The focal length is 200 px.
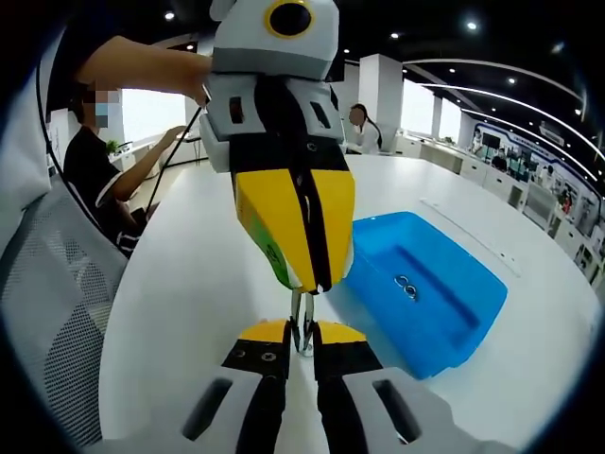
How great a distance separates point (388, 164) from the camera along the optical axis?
2.296 ft

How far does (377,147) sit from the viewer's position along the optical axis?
2076 mm

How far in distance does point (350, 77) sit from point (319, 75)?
4.963 metres

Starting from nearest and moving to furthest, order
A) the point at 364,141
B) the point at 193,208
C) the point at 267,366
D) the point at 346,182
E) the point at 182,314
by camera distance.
1. the point at 267,366
2. the point at 346,182
3. the point at 182,314
4. the point at 193,208
5. the point at 364,141

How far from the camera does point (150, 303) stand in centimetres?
15.8

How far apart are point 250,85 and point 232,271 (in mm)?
184

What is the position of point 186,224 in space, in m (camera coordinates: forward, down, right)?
(0.290, -0.012, -0.192)

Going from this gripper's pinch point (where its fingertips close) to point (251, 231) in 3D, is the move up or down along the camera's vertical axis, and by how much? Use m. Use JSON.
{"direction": "up", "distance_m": 0.062}

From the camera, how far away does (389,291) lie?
0.139 m

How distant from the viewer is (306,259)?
0.069 meters

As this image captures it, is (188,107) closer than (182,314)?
No

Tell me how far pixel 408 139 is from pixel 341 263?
3.423m

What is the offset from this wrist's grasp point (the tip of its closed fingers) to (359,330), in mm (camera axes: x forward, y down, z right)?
(30, 24, 45)

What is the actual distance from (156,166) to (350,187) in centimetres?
464.2

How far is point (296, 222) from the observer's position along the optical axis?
71 mm

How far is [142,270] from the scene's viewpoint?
196mm

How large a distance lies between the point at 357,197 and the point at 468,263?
0.268 m

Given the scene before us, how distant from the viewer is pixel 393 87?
308.6 centimetres

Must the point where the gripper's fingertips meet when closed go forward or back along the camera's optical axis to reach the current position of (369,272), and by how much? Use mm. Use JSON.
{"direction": "forward", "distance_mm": 35}

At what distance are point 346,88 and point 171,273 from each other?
4915 millimetres

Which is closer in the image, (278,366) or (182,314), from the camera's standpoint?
(278,366)

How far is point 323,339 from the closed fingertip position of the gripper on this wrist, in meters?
0.044

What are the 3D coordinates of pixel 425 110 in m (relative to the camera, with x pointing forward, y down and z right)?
(4.033, -3.379, 3.399)

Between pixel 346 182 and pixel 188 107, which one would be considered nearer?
pixel 346 182

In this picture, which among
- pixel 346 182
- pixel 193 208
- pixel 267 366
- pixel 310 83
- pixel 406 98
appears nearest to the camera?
pixel 267 366

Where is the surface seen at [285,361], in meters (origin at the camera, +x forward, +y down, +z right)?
(0.071, 0.054, -0.008)

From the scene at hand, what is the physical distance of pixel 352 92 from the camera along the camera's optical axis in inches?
145.75
